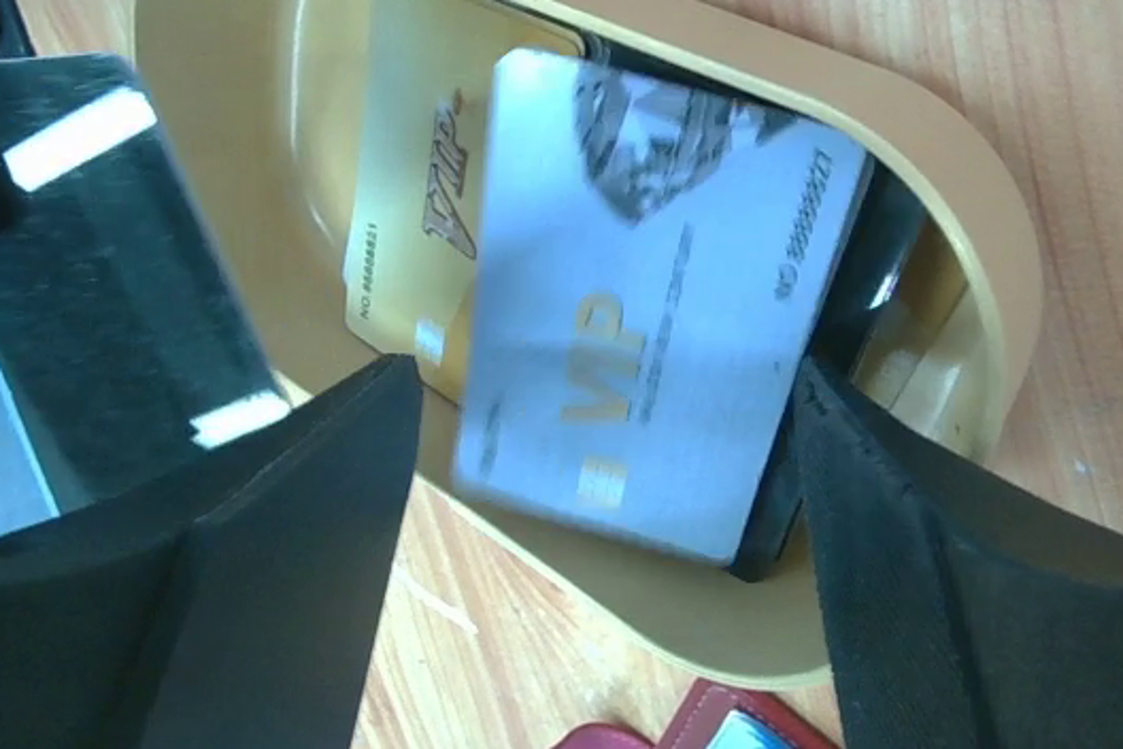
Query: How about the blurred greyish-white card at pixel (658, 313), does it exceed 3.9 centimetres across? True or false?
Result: true
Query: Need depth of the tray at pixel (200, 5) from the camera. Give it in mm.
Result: 200 millimetres
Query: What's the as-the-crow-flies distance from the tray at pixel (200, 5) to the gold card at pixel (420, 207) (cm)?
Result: 6.8 centimetres
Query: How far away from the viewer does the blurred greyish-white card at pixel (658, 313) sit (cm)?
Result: 15.1 centimetres
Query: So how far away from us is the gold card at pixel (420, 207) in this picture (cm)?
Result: 19.2 centimetres
